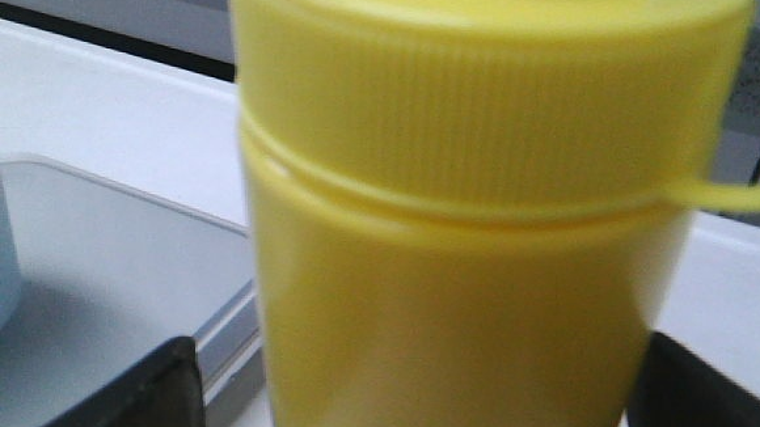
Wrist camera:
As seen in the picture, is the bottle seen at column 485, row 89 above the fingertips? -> yes
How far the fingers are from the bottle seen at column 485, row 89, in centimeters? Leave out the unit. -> 6.9
